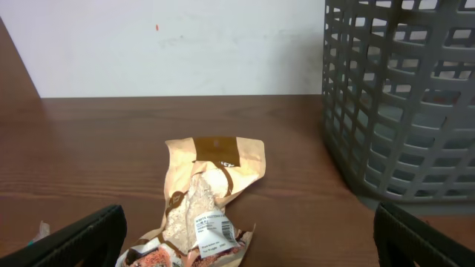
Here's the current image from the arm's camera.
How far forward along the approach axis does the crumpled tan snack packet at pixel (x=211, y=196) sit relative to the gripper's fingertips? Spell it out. Fifteen centimetres
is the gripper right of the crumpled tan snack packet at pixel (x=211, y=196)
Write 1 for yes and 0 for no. 1
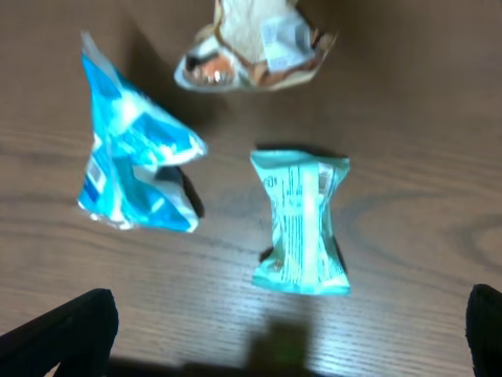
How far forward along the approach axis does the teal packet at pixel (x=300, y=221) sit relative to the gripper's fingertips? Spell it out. Seventeen centimetres
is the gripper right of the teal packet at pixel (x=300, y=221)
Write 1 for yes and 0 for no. 0
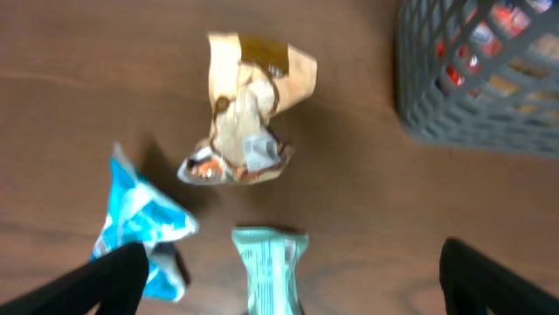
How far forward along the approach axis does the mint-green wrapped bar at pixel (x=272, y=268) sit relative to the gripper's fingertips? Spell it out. Fourteen centimetres
